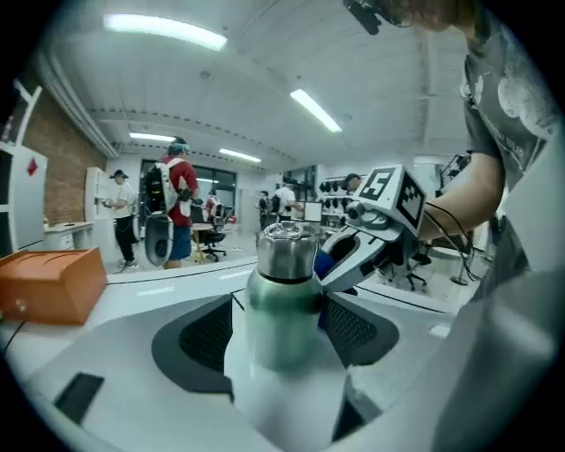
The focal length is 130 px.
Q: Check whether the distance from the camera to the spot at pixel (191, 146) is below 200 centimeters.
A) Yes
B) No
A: B) No
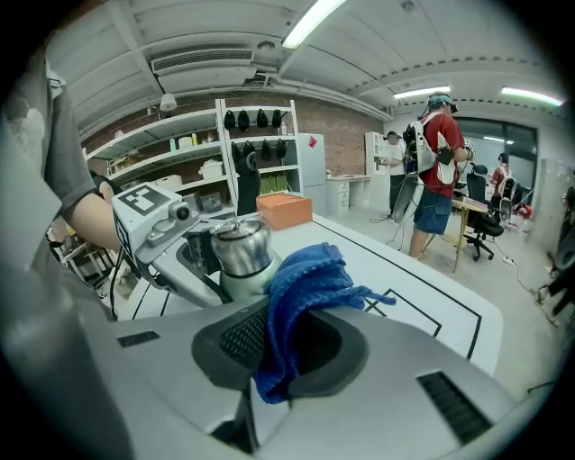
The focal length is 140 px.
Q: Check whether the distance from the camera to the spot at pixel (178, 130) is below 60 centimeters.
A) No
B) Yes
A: A) No
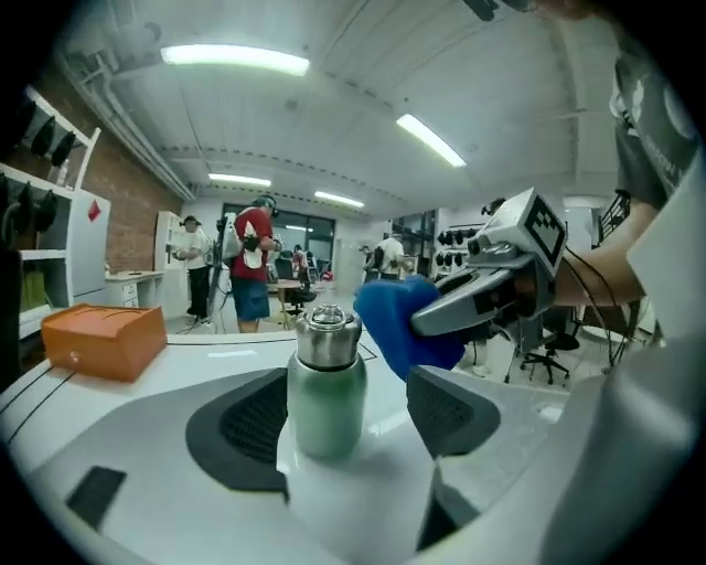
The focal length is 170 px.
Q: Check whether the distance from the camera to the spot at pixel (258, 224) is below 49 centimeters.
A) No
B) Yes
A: A) No
